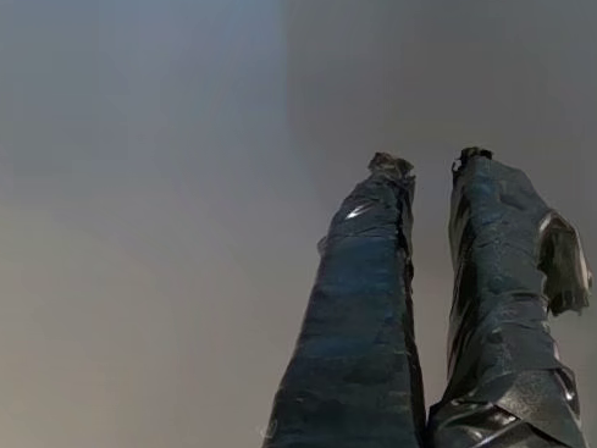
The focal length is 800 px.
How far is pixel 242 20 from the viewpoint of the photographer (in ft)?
0.561

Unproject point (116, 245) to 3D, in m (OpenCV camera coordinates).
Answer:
(-0.051, 0.007, 0.227)

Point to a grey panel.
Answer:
(33, 176)

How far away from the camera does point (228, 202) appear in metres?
0.208

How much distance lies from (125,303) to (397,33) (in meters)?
0.125

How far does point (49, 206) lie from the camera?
22.0 cm

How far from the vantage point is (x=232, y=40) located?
174 mm

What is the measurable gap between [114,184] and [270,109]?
0.051 metres

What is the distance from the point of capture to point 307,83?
0.587ft

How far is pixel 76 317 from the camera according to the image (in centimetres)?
25.5

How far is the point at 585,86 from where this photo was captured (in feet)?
0.549

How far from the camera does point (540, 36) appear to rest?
16.1 centimetres

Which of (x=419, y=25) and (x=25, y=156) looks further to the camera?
(x=25, y=156)

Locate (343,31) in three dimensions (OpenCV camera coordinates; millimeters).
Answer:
(10, -40, 169)

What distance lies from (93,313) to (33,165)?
0.060 m

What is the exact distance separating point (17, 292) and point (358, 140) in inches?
4.96
